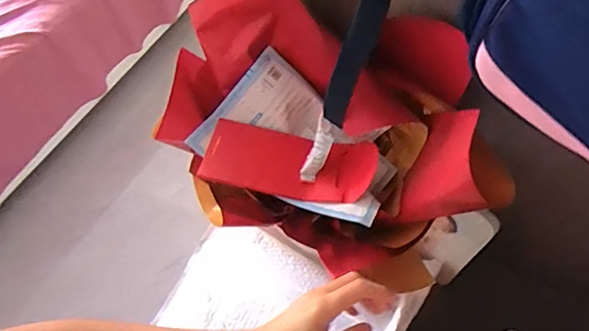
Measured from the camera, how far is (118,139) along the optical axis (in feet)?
5.818

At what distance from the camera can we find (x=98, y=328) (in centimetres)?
43.3

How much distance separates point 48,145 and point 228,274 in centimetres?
116.0

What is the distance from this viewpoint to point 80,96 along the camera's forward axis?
1674 mm

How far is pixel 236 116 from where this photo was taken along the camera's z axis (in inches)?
24.73

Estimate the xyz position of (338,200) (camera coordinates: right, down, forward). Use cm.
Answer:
(5.2, 4.1, 55.9)

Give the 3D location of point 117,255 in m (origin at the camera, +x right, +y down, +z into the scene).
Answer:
(-0.621, 0.315, 1.643)

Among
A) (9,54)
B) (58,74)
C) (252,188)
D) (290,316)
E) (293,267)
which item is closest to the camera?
(290,316)

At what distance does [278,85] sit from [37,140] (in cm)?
129.0

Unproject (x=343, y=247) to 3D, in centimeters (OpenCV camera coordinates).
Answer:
(5.9, 9.9, 56.9)

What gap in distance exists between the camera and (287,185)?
22.74 inches

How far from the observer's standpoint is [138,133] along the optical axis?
1774 mm

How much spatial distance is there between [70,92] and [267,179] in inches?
51.88

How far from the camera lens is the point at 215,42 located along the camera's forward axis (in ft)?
1.935

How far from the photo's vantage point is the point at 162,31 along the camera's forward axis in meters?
1.912

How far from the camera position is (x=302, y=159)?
59.5 cm

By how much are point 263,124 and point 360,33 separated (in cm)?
26.3

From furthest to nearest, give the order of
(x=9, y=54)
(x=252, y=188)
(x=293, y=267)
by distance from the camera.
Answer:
1. (x=9, y=54)
2. (x=293, y=267)
3. (x=252, y=188)

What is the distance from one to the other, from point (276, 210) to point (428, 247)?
11.85 inches

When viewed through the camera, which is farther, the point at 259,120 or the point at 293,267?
the point at 293,267

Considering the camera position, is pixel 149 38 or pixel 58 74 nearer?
pixel 58 74

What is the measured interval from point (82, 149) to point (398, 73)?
155.4 centimetres

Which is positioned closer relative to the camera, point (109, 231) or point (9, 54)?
point (9, 54)
